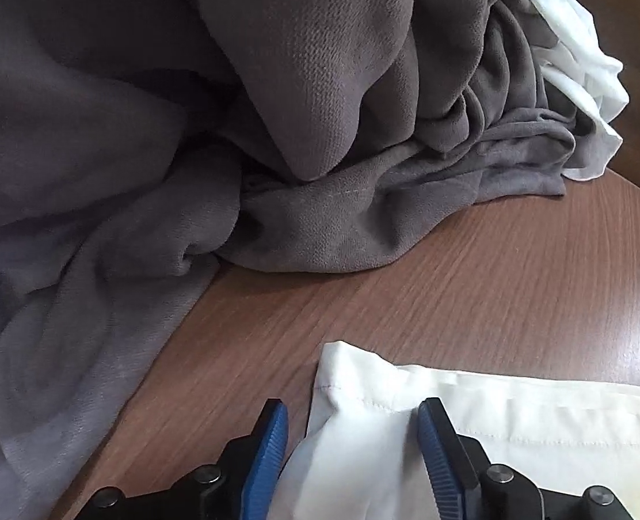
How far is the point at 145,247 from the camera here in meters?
0.14

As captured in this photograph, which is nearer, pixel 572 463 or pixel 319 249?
pixel 572 463

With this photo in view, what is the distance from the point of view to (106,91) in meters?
0.08

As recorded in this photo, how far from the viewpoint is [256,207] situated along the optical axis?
0.15 metres

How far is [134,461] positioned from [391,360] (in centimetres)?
12.0

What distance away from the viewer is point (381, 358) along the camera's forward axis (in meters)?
0.14

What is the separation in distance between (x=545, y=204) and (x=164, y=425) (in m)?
0.27

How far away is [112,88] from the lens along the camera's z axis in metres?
0.08

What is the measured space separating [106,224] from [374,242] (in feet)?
0.41

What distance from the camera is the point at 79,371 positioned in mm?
119

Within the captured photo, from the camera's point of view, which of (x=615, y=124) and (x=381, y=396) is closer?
(x=381, y=396)

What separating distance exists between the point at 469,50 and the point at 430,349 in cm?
13.0

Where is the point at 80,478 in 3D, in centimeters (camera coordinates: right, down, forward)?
(-11.2, 9.0, 10.8)

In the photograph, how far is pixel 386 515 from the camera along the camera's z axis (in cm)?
9.3

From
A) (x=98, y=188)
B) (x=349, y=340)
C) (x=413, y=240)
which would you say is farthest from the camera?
(x=413, y=240)

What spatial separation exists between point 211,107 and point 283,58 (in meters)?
0.06

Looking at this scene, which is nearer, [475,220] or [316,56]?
[316,56]

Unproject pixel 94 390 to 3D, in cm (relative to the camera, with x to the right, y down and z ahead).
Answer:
(-9.6, 5.0, 11.9)

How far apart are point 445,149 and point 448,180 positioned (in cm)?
1.8

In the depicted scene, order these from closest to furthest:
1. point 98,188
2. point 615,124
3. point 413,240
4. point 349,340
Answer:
point 98,188 < point 349,340 < point 413,240 < point 615,124

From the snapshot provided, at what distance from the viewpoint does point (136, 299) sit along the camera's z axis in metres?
0.14

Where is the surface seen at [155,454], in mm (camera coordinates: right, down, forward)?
(-70, 76, 118)

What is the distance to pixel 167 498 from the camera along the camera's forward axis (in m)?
0.06
